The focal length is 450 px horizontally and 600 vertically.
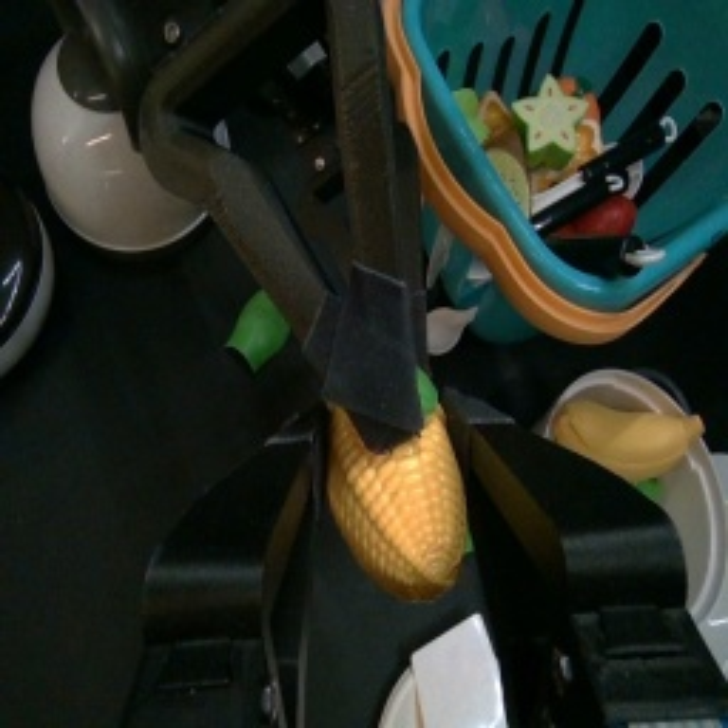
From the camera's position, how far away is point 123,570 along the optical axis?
0.185 m

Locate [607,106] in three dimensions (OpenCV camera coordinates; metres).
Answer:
(0.145, -0.115, 0.267)

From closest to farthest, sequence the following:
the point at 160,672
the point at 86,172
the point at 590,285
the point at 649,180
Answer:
1. the point at 160,672
2. the point at 590,285
3. the point at 86,172
4. the point at 649,180

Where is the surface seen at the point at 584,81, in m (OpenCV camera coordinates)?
(0.128, -0.123, 0.259)

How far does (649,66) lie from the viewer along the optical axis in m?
0.249

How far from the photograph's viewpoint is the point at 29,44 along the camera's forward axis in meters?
0.265

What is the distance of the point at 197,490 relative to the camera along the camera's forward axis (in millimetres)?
200

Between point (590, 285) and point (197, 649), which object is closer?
point (197, 649)

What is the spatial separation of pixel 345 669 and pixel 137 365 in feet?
0.464

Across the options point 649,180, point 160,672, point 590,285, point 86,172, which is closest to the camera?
point 160,672

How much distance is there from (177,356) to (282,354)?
0.166ft

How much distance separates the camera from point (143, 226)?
0.212 meters

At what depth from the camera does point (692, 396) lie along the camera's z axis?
25.7 centimetres

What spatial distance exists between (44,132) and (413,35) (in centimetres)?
16.5

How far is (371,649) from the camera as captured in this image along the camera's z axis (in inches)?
7.45

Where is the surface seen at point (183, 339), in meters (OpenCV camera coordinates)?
(-0.091, -0.008, 0.221)

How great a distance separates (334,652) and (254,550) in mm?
131

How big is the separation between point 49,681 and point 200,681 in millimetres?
150

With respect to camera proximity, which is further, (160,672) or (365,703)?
(365,703)

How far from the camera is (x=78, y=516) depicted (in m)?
0.189

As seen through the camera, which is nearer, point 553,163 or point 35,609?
point 35,609

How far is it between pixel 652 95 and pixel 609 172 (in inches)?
2.73

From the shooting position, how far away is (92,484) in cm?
19.3
